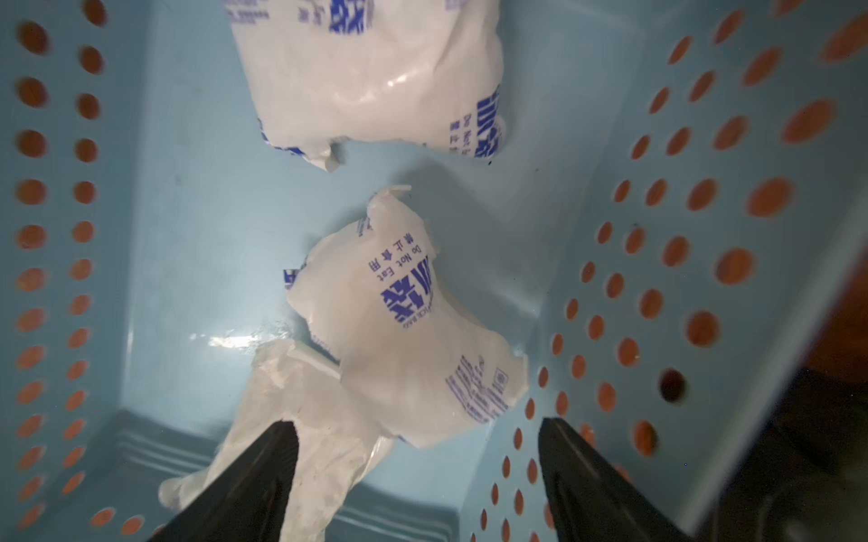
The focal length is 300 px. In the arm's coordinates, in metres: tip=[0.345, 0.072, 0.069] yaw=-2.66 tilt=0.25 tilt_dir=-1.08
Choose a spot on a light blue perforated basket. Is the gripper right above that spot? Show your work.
Light blue perforated basket: at (158, 217)
Where the gripper would land: (421, 351)
Offset right in the picture ≈ -0.118 m
Offset up in the picture ≈ 0.061 m
Picture right, in the arm's axes = (cos(yaw), sin(yaw)) = (cos(-2.66), sin(-2.66)) = (-0.886, -0.463)
Picture up, in the arm's axes = (-sin(yaw), cos(yaw)) = (0.463, -0.886)
Move = offset right * picture right + offset up * picture up = -0.118 * (-0.886, -0.463) + 0.061 * (0.463, -0.886) = (0.133, 0.001) m
New position = tip + move = (0.345, 0.072) + (0.133, 0.001) = (0.478, 0.073) m
Length of the move = sqrt(0.133^2 + 0.001^2) = 0.133 m
Lined up (within 0.02 m)? 0.133 >= 0.02, so no
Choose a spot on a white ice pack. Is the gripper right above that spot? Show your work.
White ice pack: at (366, 70)
Where the gripper would land: (421, 351)
Offset right in the picture ≈ -0.017 m
Offset up in the picture ≈ 0.102 m
Picture right, in the arm's axes = (cos(yaw), sin(yaw)) = (cos(-2.66), sin(-2.66)) = (-0.886, -0.463)
Picture up, in the arm's axes = (-sin(yaw), cos(yaw)) = (0.463, -0.886)
Move = offset right * picture right + offset up * picture up = -0.017 * (-0.886, -0.463) + 0.102 * (0.463, -0.886) = (0.062, -0.083) m
New position = tip + move = (0.345, 0.072) + (0.062, -0.083) = (0.407, -0.011) m
Length of the move = sqrt(0.062^2 + (-0.083)^2) = 0.104 m
Lined up (within 0.02 m)? 0.104 >= 0.02, so no
